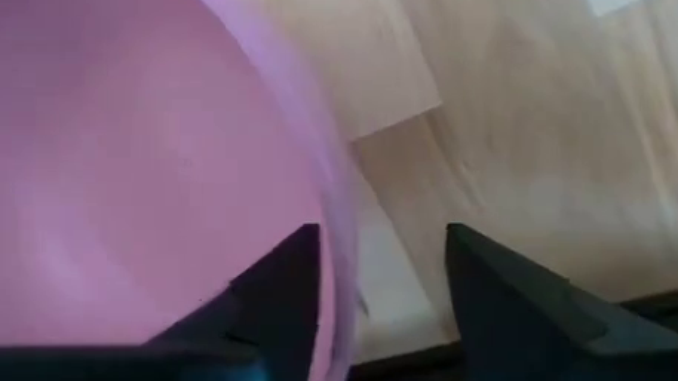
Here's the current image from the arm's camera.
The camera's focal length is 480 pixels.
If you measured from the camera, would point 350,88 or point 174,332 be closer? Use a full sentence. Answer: Between point 350,88 and point 174,332, the one more in the foreground is point 174,332.
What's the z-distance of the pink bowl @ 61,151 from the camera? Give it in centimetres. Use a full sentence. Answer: The estimated depth of the pink bowl @ 61,151 from the camera is 14.8 centimetres.
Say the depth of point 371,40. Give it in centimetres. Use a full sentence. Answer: Judging by eye, point 371,40 is 14.1 centimetres from the camera.
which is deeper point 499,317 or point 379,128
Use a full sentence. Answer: Seen from the camera, of point 499,317 and point 379,128 the further one is point 379,128.
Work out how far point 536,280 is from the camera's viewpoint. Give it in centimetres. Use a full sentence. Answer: The range from the camera to point 536,280 is 7.7 centimetres.
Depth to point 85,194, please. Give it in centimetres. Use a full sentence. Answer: The depth of point 85,194 is 15.3 centimetres.
